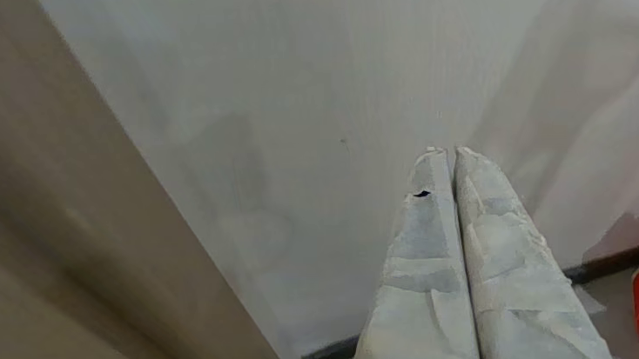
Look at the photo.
| 3D distance between the spot at (310, 337) and the spot at (219, 206) | 30.7 cm |
| the spot at (221, 18) z distance from camera | 31.1 cm |
| the spot at (598, 145) depth estimate | 49.7 cm |
| depth at the spot at (339, 14) | 32.3 cm |
| deeper of the spot at (344, 277) and the spot at (310, 337) | the spot at (310, 337) |
| viewer distance to the spot at (219, 206) | 43.9 cm |
| lens-to-spot at (377, 209) distance | 49.4 cm |
| distance from the spot at (339, 14) to the spot at (598, 145) | 30.7 cm |
